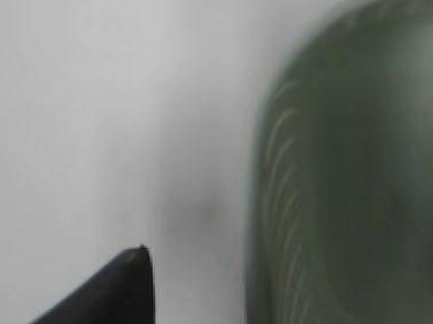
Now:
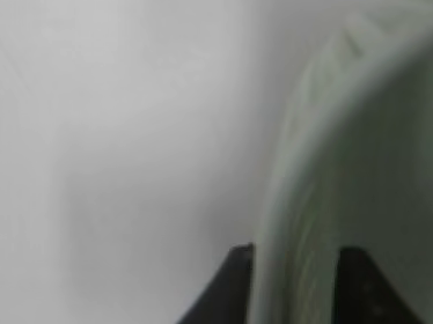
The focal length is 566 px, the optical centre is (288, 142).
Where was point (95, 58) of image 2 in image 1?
[139, 84]
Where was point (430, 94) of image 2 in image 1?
[384, 97]
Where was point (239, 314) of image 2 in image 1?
on the gripper
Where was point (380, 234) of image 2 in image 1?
[356, 207]
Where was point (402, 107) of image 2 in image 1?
[365, 108]
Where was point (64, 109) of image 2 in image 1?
[116, 123]
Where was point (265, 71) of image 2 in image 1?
[264, 87]
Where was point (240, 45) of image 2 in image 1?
[244, 69]
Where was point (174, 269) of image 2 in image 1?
[199, 245]
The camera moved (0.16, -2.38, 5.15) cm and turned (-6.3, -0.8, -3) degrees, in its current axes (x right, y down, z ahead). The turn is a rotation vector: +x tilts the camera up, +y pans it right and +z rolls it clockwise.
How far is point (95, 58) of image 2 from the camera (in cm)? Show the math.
Match in image 1: (139, 84)
Lens distortion: small
Corrected for the turn = (139, 84) rotated by (6.3, 0.8, 3) degrees = (150, 13)
Parallax in x = 150 - 95 = 55 px
Pixels from centre = 150 - 288 = -138 px
Depth = (focal length × move right - pixels from centre × move ahead) / parallax = (566 × 0.16 - (-138) × 5.15) / 55 = (90.56 - (-710.7)) / 55 = 801.26 / 55 = 14.6 cm
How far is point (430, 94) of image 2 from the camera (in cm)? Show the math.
Match in image 1: (384, 97)
Lens distortion: small
Corrected for the turn = (384, 97) rotated by (6.3, 0.8, 3) degrees = (398, 39)
Parallax in y = 39 - 94 = -55 px
Pixels from centre = 39 - 142 = -103 px
Depth = (focal length × move down - pixels from centre × move ahead) / parallax = (566 × (-2.38) - (-103) × 5.15) / (-55) = (-1347.08 - (-530.45)) / (-55) = -816.63 / (-55) = 14.8 cm
